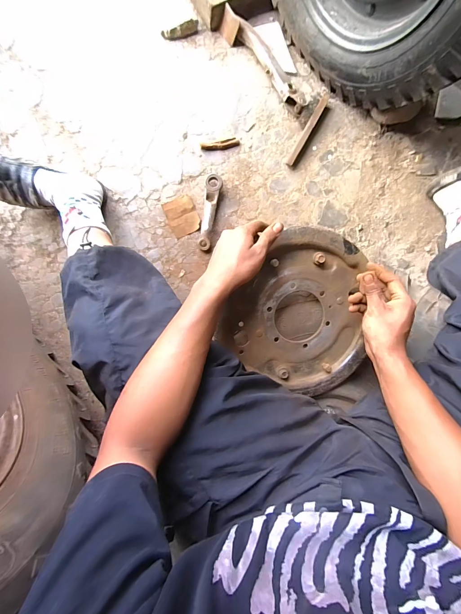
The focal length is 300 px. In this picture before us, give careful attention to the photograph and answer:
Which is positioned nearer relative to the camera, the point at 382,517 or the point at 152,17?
the point at 382,517

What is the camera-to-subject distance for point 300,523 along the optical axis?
0.976 ft

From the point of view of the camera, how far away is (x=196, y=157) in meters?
0.774

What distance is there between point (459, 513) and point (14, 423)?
602 mm

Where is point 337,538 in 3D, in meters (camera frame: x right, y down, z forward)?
(0.109, 0.237, 0.302)

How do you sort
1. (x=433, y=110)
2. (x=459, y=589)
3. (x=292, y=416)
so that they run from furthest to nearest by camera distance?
(x=433, y=110), (x=292, y=416), (x=459, y=589)

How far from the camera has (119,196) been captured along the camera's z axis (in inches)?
29.20

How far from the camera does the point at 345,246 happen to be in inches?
19.52

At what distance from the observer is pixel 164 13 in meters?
0.778

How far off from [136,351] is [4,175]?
0.508 m

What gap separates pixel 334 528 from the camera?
0.301 metres

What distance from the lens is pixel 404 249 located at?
2.621ft

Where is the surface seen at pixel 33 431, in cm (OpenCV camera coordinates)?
(-30.2, 19.1, 45.3)

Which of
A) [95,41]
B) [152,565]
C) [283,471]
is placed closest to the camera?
[152,565]

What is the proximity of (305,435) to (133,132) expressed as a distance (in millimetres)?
795

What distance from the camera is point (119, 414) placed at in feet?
1.153

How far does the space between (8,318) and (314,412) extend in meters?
0.556

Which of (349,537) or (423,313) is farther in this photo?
(423,313)

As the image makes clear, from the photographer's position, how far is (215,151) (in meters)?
0.778

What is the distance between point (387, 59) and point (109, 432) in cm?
89.2

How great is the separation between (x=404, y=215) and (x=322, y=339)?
1.677 ft

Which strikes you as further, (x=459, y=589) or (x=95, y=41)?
(x=95, y=41)

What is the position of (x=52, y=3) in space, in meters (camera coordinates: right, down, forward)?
(-0.450, -0.769, 0.748)
